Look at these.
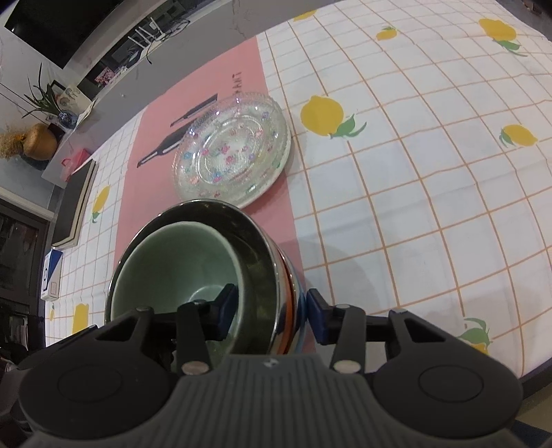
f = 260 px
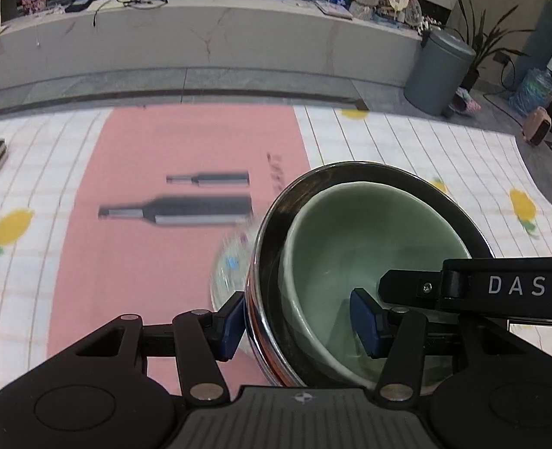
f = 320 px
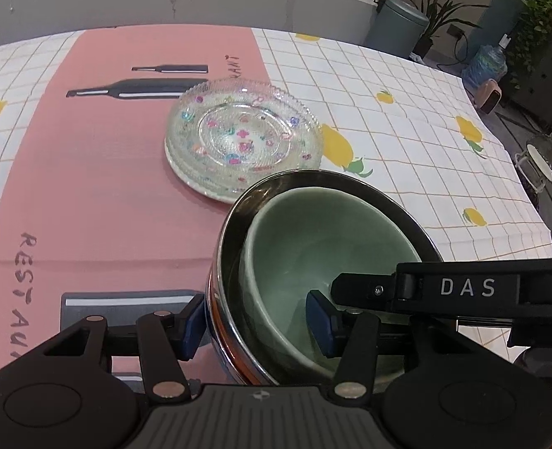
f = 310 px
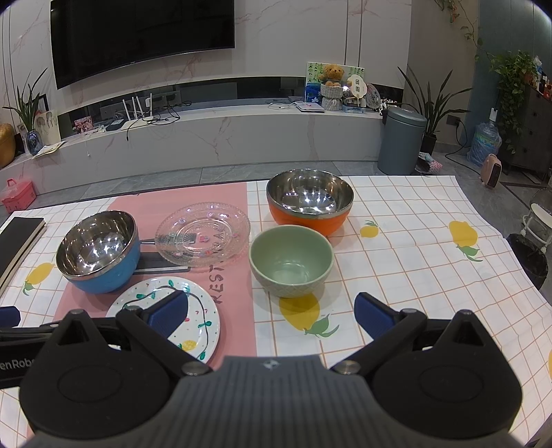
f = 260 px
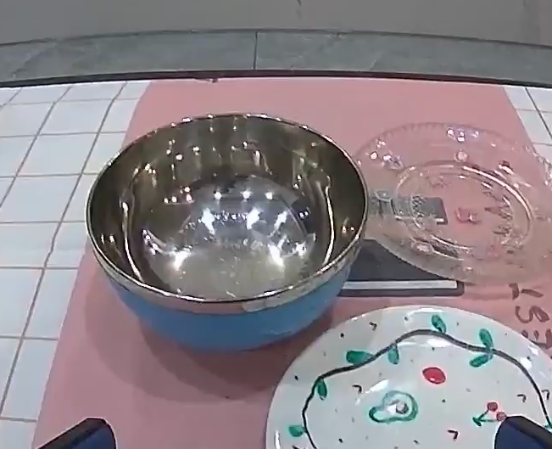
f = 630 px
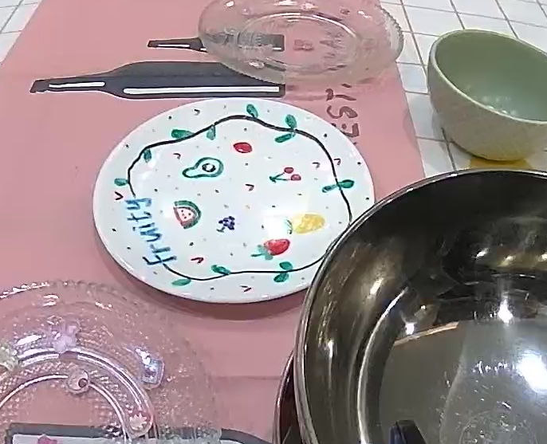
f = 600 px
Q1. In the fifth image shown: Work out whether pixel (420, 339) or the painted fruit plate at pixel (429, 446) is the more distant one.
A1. Pixel (420, 339) is further away.

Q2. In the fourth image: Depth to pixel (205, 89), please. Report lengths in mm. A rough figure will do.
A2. Depth: 1468 mm.

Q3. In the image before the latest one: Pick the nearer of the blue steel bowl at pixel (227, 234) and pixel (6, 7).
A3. Should be the blue steel bowl at pixel (227, 234).

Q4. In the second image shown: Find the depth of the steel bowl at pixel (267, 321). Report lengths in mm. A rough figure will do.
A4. Approximately 104 mm.

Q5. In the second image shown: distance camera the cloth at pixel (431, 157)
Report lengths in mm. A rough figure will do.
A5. The camera is 497 mm from the cloth at pixel (431, 157).

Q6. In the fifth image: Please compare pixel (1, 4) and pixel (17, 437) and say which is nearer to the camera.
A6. The closer one is pixel (17, 437).

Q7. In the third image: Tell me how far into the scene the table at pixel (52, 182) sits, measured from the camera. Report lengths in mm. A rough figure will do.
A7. About 229 mm from the camera.

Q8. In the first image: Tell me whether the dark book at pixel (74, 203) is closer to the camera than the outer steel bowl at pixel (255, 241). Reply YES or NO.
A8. NO

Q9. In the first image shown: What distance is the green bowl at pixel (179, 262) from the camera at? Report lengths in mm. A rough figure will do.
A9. Maybe 148 mm.

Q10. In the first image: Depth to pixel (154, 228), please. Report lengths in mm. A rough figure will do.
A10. Somewhere near 150 mm.

